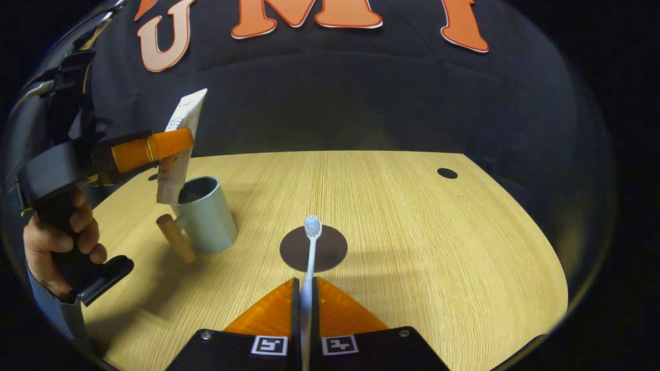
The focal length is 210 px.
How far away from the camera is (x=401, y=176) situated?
43.2cm

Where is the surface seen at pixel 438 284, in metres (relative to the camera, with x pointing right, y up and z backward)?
(0.137, -0.132, -0.201)

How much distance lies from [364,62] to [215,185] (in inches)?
17.06

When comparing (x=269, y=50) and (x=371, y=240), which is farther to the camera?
(x=269, y=50)

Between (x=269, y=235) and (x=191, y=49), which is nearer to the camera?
(x=269, y=235)

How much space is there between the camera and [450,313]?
16.0cm

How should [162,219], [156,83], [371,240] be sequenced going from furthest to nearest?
1. [156,83]
2. [371,240]
3. [162,219]

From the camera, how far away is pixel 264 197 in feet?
1.22

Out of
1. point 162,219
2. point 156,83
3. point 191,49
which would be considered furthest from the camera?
point 156,83

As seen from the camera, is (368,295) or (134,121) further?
(134,121)

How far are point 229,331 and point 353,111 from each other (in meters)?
0.53

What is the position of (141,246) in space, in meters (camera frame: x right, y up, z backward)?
(-0.322, -0.120, -0.234)

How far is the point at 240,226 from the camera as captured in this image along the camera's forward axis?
29.9cm

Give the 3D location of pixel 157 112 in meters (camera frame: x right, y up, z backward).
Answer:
(-0.584, 0.301, -0.492)

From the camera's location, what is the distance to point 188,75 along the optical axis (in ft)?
1.40

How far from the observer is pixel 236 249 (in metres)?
0.26

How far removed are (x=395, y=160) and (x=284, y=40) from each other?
436 millimetres

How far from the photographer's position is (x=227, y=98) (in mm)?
481

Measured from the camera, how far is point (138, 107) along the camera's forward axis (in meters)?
0.47

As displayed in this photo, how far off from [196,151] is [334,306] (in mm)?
719

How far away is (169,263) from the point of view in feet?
0.71

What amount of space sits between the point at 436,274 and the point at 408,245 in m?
0.06

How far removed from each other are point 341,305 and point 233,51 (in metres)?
0.61
